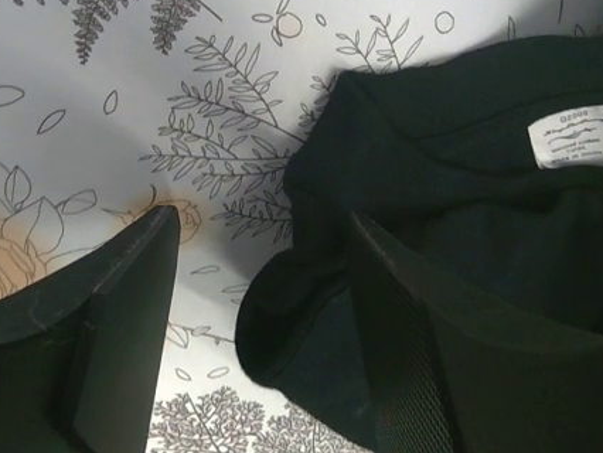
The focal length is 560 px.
Figure out whether the shirt near (500, 235) lies left or right of the hand. -> right
How far does the arm still need to advance before the fingertips are even with the shirt near (500, 235)? -> 9 mm
Is the white neck label near (583, 139) positioned less than 69 mm from the arm's fingertips? True or false? -> false
